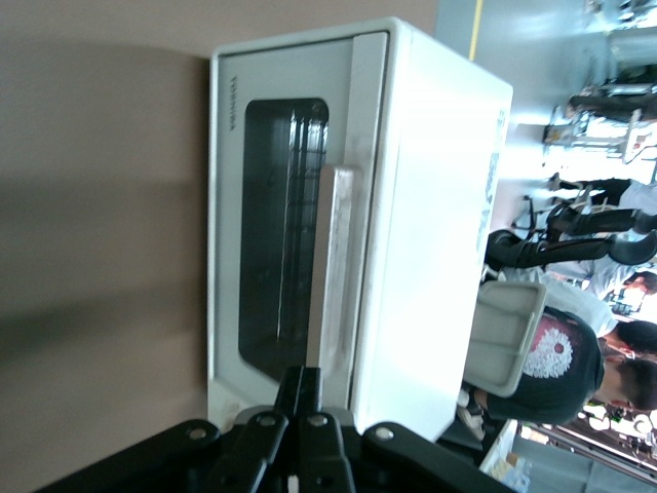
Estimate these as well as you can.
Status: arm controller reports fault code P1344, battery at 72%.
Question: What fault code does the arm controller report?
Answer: The arm controller reports fault code P1344.

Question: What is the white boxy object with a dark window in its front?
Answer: It looks like a small countertop oven.

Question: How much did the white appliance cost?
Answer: Can't tell from a photo.

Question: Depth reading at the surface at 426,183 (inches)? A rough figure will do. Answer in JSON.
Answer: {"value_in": 11}

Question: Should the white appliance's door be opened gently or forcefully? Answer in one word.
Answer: Gently

